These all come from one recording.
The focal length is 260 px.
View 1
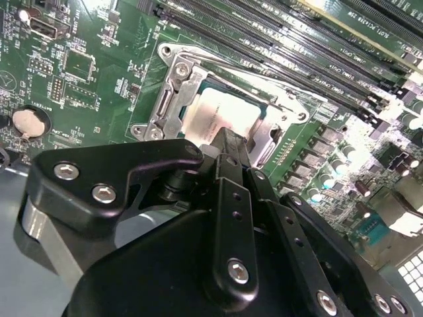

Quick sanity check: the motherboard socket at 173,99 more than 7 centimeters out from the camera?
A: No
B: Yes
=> B
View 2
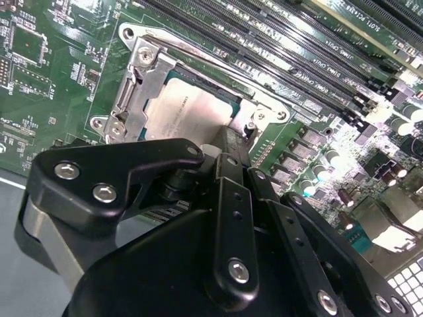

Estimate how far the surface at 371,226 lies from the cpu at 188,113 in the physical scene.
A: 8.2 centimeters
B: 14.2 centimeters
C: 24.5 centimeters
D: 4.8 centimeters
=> B
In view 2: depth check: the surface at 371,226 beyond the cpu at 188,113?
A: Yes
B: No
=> A
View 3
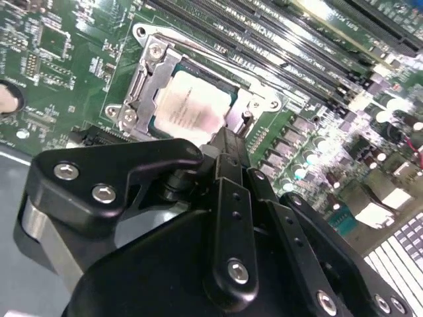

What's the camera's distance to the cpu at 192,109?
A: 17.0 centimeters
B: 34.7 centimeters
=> A
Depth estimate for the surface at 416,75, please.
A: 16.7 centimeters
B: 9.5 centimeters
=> A
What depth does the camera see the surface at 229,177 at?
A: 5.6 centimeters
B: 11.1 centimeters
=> B
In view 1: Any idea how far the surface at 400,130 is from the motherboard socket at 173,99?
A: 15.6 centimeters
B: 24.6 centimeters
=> A
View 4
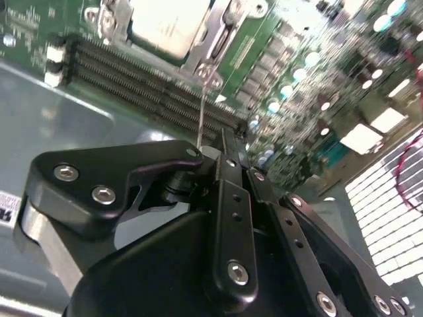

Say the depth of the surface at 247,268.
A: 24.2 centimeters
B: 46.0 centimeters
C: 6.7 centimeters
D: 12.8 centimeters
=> C
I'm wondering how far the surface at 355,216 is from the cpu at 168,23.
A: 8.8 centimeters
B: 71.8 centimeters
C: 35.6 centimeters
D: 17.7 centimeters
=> D
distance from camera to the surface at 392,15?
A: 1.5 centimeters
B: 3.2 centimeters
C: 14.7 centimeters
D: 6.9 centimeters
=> C
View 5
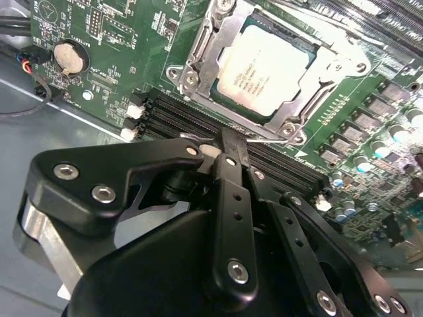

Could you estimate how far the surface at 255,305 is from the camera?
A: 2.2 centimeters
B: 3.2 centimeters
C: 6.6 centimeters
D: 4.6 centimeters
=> C
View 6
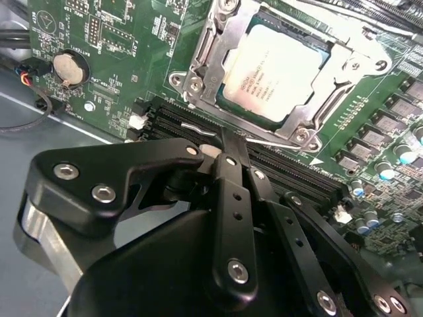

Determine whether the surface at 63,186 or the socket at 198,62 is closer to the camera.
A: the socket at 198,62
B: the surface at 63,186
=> B
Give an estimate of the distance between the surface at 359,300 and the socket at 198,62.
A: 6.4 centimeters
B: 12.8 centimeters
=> B
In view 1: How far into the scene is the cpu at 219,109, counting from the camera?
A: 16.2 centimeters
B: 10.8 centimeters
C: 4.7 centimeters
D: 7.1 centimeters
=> A
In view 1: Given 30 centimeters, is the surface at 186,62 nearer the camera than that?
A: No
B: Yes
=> B
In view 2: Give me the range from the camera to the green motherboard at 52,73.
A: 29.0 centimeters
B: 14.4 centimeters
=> B
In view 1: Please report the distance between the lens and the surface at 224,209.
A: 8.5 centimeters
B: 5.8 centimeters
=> A
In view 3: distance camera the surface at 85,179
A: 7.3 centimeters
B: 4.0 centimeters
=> A
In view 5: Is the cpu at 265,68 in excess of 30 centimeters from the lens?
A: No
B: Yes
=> A
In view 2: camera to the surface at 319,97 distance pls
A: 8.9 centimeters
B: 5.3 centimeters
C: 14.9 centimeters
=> C
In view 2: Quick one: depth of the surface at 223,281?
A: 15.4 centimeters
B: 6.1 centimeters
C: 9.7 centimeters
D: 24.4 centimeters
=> B
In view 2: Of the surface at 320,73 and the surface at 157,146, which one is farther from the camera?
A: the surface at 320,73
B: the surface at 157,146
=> A
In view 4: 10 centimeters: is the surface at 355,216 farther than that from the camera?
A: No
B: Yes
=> B
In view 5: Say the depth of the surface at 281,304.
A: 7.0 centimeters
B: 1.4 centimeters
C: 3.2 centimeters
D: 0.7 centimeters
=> A
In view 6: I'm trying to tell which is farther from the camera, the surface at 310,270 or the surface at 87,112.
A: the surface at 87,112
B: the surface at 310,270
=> A
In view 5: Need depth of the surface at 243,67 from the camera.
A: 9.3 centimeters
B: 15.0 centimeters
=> B
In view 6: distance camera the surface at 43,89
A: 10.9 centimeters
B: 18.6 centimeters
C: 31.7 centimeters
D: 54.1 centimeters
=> B
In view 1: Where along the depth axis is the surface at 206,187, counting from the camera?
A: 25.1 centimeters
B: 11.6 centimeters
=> B
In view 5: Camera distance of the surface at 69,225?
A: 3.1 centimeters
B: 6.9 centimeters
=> B
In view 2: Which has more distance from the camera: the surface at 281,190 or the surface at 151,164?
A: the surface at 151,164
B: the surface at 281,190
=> B
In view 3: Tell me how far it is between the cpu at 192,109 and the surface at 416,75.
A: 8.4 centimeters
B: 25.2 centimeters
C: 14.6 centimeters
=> C
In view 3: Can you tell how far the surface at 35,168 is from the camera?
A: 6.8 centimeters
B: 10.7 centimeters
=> A
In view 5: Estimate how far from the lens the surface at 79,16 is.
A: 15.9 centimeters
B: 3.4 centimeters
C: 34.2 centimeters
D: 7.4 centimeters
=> A
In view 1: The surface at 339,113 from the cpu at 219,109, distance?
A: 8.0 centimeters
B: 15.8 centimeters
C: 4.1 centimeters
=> A
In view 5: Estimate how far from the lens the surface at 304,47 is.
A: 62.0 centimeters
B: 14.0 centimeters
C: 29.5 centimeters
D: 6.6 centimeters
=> B
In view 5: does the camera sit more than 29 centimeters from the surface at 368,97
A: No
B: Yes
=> A
